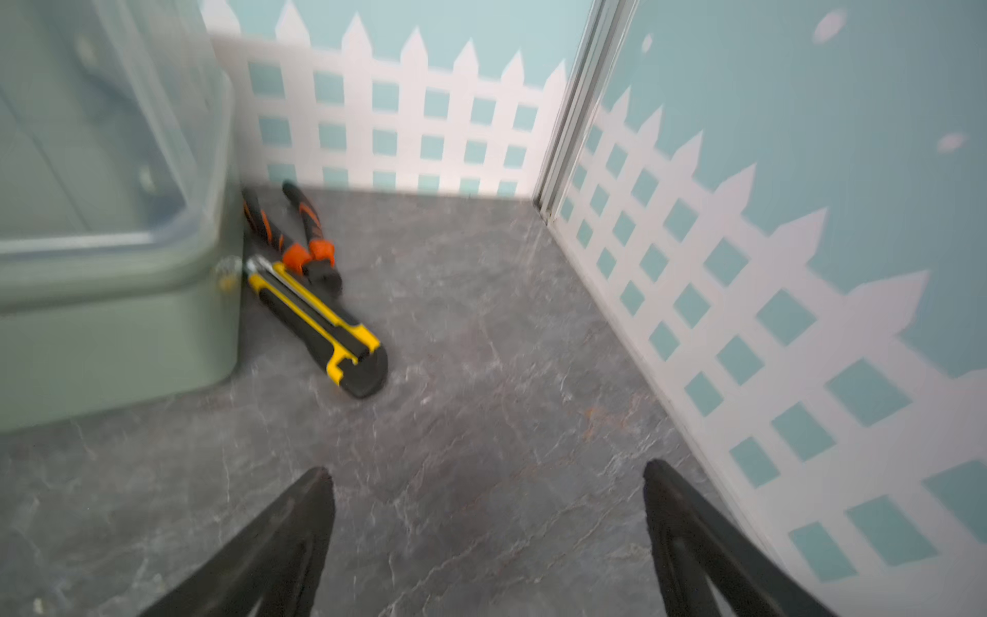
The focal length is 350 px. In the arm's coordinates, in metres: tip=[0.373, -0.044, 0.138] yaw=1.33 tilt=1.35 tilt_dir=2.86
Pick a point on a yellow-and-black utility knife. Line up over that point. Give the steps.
Yellow-and-black utility knife: pixel (321, 321)
Where the gripper would land: (441, 607)
Error right in the picture ≈ -0.108 m
Error up in the picture ≈ 0.145 m
Picture right, in the arm's axes = (cos(yaw), sin(yaw)) = (cos(1.33), sin(1.33)) = (0.238, 0.971)
Picture up, in the arm's axes = (-sin(yaw), cos(yaw)) = (-0.971, 0.238)
Move = error right × picture right + error up × picture up = -0.108 × (0.238, 0.971) + 0.145 × (-0.971, 0.238) = (-0.166, -0.070) m
Target = tip + move = (0.373, -0.044) + (-0.166, -0.070) = (0.207, -0.114) m
Distance to move = √((-0.166)² + (-0.070)²) = 0.180 m
Lined up already (within 0.02 m)? 0.180 ≥ 0.02, so no
